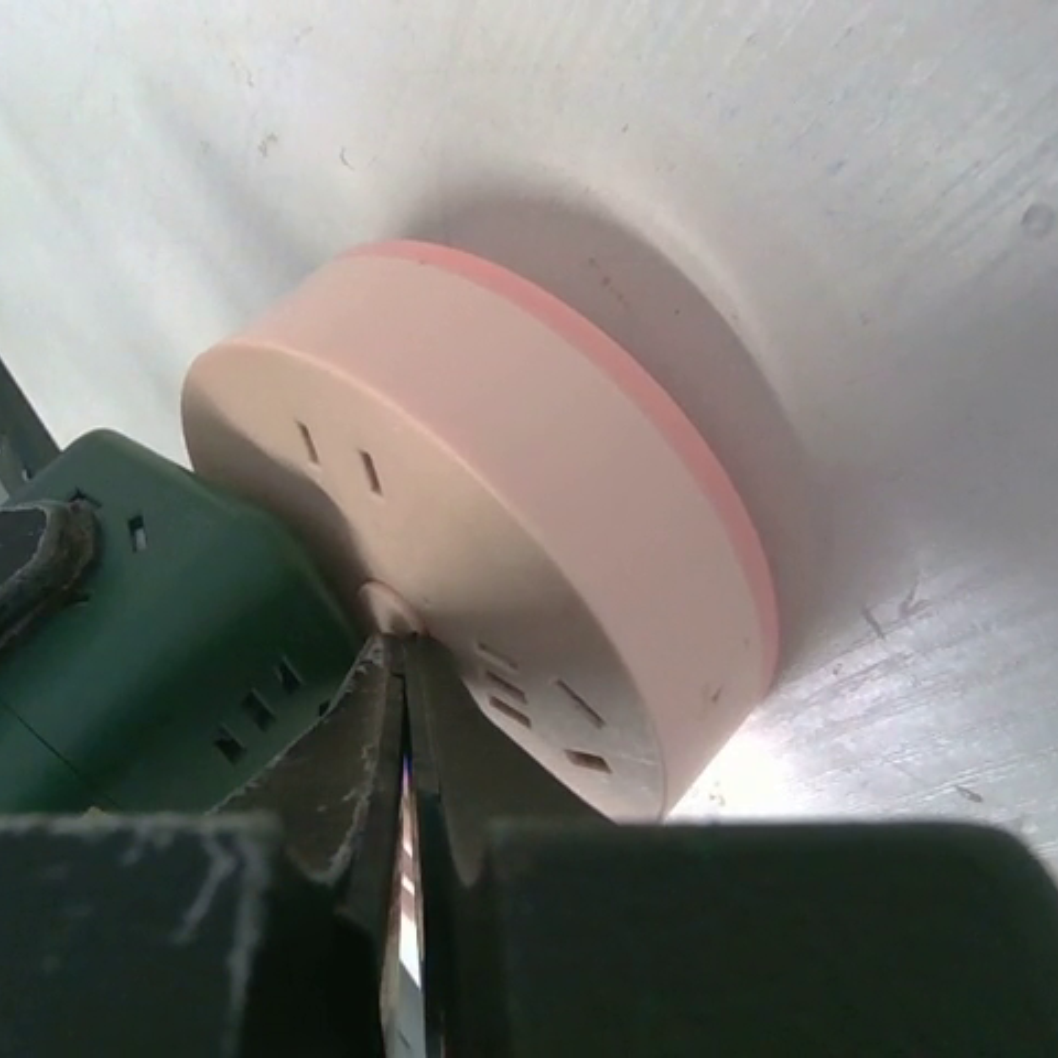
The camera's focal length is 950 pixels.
Tell me how wide the pink round socket seen at x=481, y=463 is. Answer: 4.8 cm
Report the longest visible dimension of the pink round socket seen at x=481, y=463. Answer: 8.4 cm
How far is the pink round socket seen at x=481, y=463 from where the picture was taken? Answer: 10.7 cm
